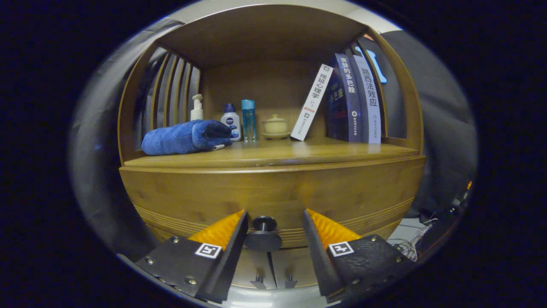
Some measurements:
Question: Range to the point at (380, 118), in inches?
Answer: about 8.9 inches

Question: Compute the norm of the vector from the point at (233, 143) to the point at (221, 252). Report lengths in inches.
Answer: about 12.7 inches

Question: What's the straight distance from the point at (211, 111) over to the point at (326, 204), in inches?
Answer: about 21.2 inches

Question: The point at (233, 143) vs the point at (391, 143), which is nearer the lens?
Answer: the point at (391, 143)

Question: Report the depth difference of the point at (326, 204) with respect to the point at (221, 252). Report lengths in inches.
Answer: about 2.9 inches

Question: Is the point at (198, 111) nearer to the point the photo was taken from than the point at (211, 111)?
Answer: yes

Question: Judging from the image, how far is the point at (198, 111) from the point at (380, 118), in inches?
Answer: about 19.2 inches

